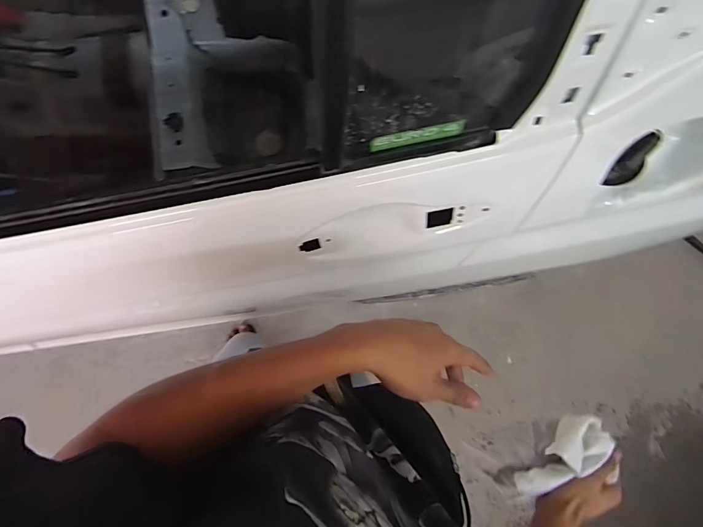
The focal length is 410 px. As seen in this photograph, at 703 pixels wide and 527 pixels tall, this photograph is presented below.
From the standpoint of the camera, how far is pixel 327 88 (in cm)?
36.6

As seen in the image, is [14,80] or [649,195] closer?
[649,195]

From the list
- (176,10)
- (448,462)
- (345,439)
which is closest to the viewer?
(345,439)

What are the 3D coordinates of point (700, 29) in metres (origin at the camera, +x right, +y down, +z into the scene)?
(0.332, -0.222, 0.395)

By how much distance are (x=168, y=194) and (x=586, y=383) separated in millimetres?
1648

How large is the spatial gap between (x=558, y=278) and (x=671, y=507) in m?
0.900

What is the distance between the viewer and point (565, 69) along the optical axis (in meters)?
0.399

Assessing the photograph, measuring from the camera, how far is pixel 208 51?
113.1 cm

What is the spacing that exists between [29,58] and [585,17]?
1.527 metres

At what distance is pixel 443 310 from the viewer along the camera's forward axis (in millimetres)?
1481

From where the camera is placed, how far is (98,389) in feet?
4.812

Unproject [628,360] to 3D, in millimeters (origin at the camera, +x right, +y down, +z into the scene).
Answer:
(1050, 367, 1574)

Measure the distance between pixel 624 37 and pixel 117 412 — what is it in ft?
1.822

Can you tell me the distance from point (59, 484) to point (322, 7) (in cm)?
36.8

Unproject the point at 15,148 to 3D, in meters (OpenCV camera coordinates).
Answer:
(-1.035, -0.355, 1.279)

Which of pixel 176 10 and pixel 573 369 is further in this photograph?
pixel 573 369

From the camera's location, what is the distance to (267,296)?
4.339ft

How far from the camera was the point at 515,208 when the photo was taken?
558 mm

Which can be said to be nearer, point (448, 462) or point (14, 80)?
point (448, 462)

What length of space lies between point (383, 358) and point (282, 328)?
1.183 m

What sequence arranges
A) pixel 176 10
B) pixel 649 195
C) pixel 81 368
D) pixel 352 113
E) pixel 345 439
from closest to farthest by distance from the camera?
pixel 345 439
pixel 352 113
pixel 649 195
pixel 176 10
pixel 81 368

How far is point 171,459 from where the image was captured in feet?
1.081

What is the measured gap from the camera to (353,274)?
1.183m
